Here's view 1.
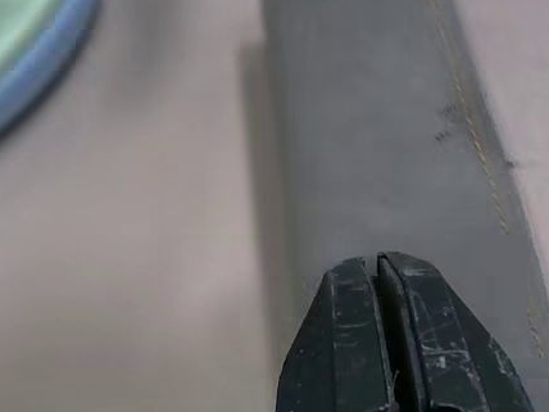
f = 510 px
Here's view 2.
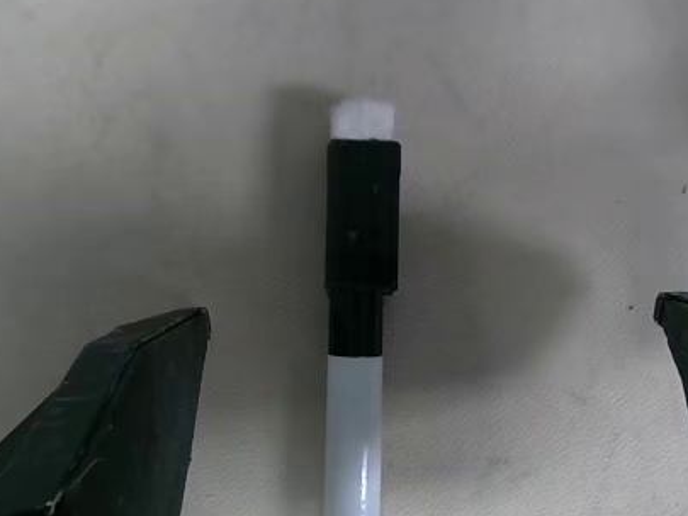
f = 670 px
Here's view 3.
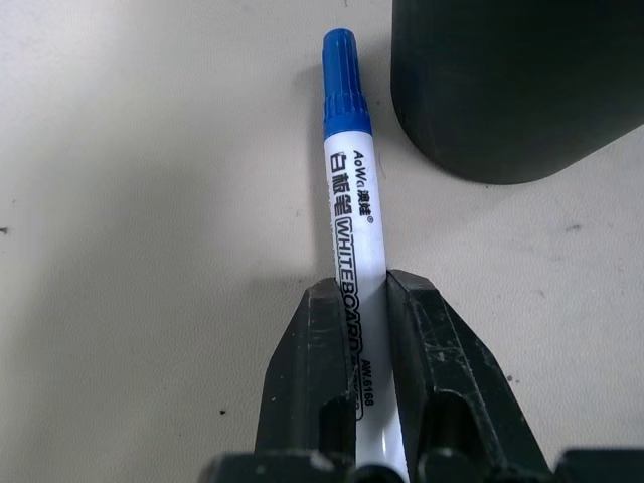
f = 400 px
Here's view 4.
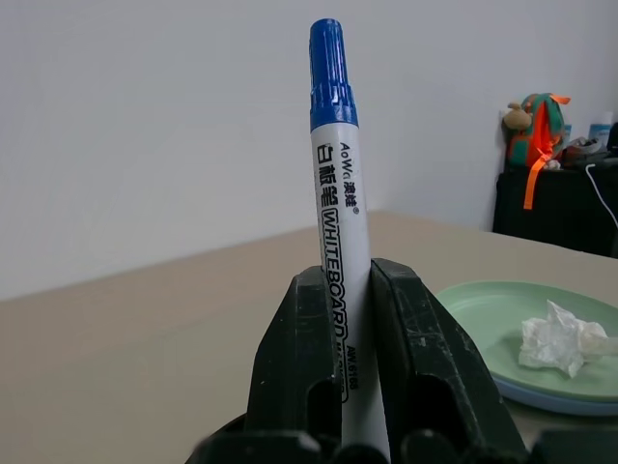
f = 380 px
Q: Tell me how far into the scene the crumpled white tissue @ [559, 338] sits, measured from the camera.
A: Roughly 302 millimetres.
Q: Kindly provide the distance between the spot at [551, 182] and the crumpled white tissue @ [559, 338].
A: Roughly 868 millimetres.
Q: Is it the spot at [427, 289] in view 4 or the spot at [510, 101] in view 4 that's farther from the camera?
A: The spot at [510, 101] in view 4.
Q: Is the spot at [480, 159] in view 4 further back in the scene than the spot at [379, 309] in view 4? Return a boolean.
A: True
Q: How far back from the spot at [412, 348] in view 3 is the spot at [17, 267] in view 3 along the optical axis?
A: Roughly 48 millimetres.
